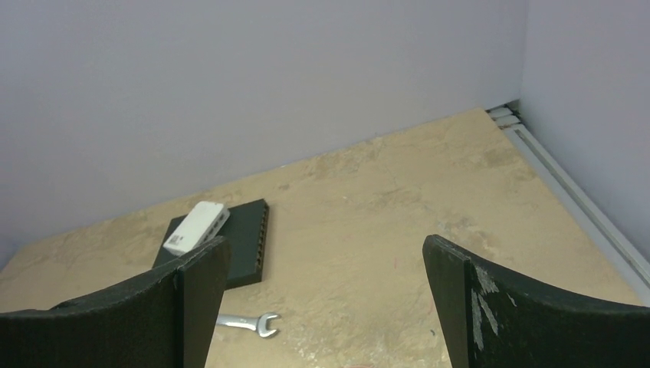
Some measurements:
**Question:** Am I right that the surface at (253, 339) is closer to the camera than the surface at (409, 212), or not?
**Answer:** yes

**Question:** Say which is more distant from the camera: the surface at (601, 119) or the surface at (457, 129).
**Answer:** surface at (457, 129)

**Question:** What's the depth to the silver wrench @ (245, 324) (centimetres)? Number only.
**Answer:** 45.1

